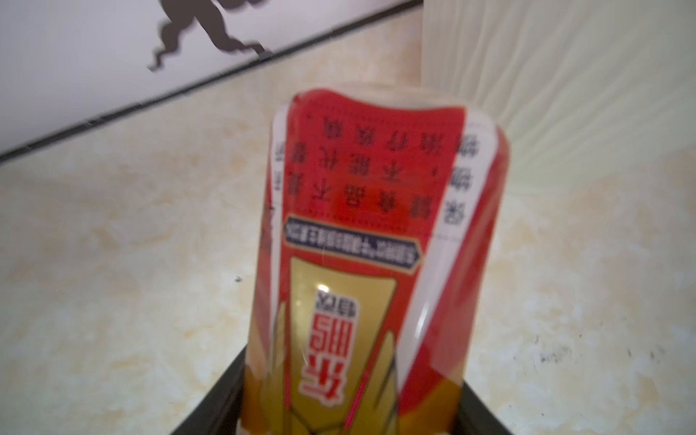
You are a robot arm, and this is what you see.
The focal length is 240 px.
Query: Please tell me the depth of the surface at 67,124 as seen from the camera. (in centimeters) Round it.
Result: Depth: 46 cm.
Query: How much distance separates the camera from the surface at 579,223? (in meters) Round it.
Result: The surface at 579,223 sits about 0.24 m away.
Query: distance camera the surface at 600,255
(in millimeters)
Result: Somewhere near 226 mm.
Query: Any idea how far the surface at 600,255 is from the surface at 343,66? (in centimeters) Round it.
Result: Just about 35 cm.
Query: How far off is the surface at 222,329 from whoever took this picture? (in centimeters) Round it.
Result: It's roughly 29 cm from the lens.
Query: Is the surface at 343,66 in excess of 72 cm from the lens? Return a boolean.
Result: false
